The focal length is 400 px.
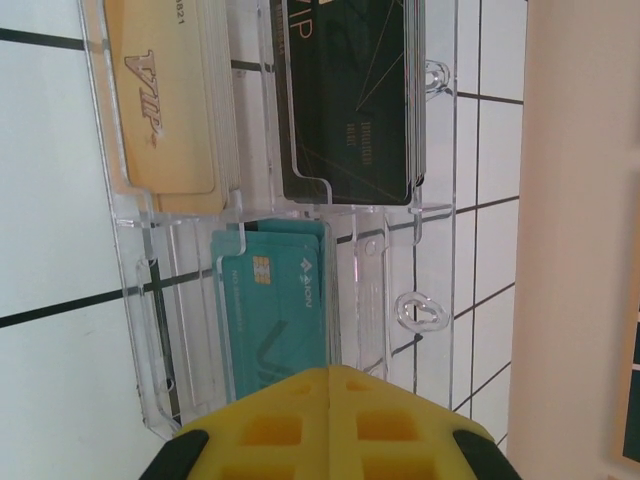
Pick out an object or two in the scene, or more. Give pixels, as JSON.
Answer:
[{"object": "clear tray", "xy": [141, 330]}]

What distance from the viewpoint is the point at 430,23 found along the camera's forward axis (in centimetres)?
29.3

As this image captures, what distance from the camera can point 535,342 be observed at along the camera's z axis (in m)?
0.474

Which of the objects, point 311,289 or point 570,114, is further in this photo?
point 570,114

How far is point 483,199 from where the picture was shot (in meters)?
0.381

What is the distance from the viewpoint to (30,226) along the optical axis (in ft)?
0.476

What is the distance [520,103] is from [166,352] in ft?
1.361

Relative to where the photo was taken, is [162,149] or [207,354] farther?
[207,354]

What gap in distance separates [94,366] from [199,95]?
120mm

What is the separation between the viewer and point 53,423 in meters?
0.158

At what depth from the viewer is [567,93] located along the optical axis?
40.9cm

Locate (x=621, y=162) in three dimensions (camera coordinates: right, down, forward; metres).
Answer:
(0.299, -0.081, 0.388)

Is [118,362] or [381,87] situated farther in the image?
[118,362]

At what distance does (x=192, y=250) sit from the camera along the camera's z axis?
0.186 m

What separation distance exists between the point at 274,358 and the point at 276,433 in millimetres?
87

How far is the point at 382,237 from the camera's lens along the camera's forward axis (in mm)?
284

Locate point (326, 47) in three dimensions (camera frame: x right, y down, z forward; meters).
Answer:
(0.002, -0.070, 0.139)

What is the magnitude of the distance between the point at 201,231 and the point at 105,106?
65 mm
